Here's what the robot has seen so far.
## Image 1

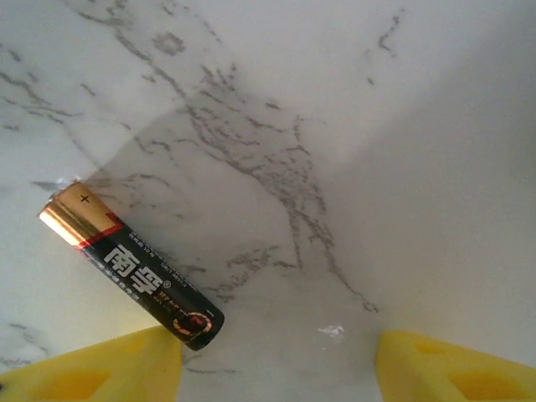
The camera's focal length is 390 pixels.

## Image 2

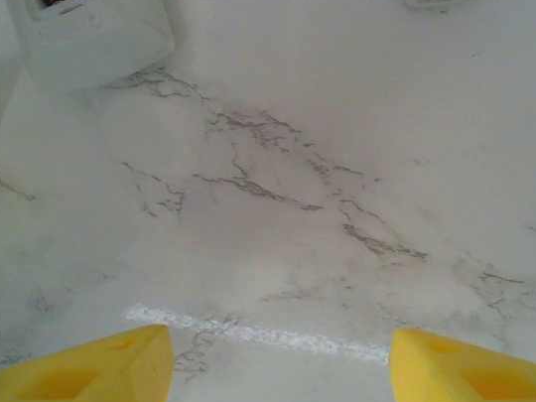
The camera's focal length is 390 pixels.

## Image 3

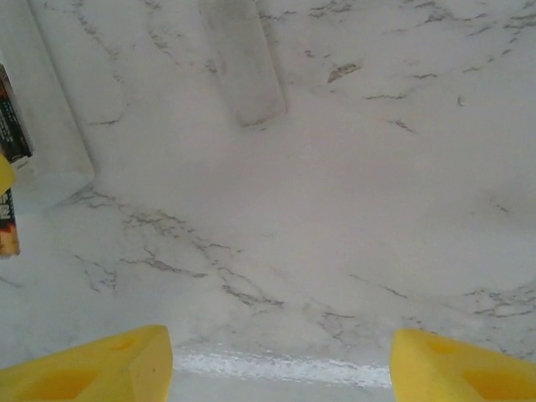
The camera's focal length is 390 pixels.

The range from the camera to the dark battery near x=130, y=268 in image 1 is 7.8cm.
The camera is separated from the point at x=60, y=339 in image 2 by 16.2cm.
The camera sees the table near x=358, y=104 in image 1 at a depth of 7.6cm.
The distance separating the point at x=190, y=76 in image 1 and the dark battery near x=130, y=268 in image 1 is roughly 4.0cm.
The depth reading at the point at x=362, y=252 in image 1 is 8.5cm.
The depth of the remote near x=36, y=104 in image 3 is 18.4cm.
